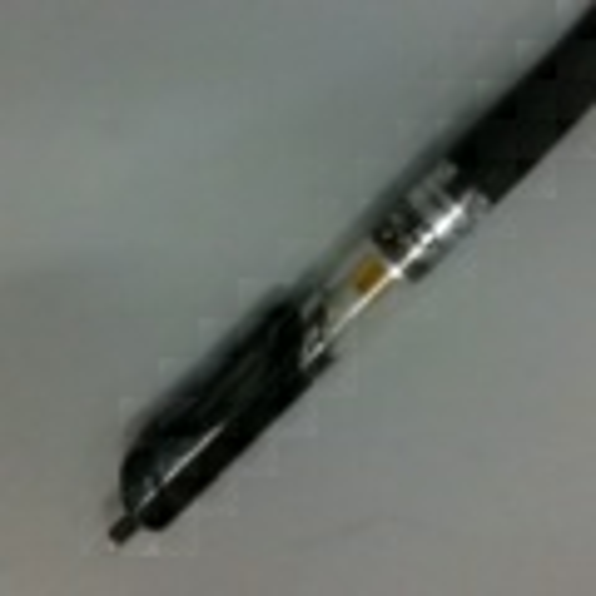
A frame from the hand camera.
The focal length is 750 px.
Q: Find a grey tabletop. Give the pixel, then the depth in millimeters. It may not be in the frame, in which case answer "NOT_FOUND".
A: (186, 151), 129 millimetres
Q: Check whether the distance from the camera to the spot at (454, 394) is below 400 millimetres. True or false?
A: True.
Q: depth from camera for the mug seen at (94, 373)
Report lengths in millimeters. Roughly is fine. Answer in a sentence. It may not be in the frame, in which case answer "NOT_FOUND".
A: NOT_FOUND
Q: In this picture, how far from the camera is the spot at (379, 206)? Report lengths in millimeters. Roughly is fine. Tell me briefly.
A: Around 132 millimetres.
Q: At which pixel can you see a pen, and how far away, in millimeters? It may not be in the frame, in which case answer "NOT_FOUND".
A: (360, 310), 130 millimetres
